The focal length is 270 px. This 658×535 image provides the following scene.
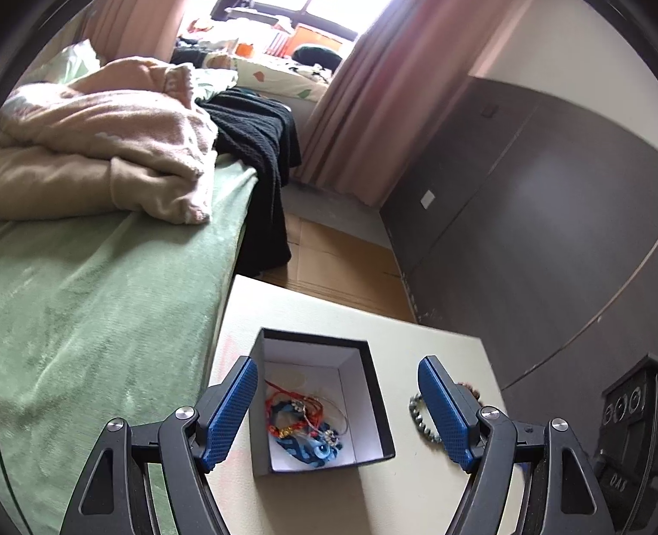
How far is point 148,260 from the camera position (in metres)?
0.262

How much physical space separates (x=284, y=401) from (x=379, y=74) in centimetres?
152.5

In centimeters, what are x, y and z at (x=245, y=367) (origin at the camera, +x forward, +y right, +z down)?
(10.0, -3.5, 4.1)

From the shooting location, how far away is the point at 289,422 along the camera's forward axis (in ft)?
0.652

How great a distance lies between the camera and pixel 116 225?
0.260 meters

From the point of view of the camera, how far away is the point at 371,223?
162.8 cm

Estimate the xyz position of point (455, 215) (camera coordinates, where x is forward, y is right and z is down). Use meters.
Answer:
(1.080, 0.566, -0.242)

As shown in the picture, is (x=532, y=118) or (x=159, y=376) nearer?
(x=159, y=376)

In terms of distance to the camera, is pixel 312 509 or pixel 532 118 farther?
pixel 532 118

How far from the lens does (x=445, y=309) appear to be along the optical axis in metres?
0.984

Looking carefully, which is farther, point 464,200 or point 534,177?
point 464,200

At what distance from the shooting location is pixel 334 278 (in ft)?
3.619

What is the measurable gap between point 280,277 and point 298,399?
77.8 cm

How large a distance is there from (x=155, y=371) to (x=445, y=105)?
170.8 cm

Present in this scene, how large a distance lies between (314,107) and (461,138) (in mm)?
833

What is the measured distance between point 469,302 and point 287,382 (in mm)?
852

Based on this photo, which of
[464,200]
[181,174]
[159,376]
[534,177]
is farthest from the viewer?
[464,200]

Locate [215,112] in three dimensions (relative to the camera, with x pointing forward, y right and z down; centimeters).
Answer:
(53.9, -28.3, -39.6)

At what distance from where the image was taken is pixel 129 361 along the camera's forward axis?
0.577 feet

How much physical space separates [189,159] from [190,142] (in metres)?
0.061

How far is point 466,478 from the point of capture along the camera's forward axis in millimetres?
214

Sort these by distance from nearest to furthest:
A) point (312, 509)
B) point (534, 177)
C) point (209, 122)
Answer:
point (312, 509) → point (209, 122) → point (534, 177)

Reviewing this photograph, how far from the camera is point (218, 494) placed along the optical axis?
0.132 m
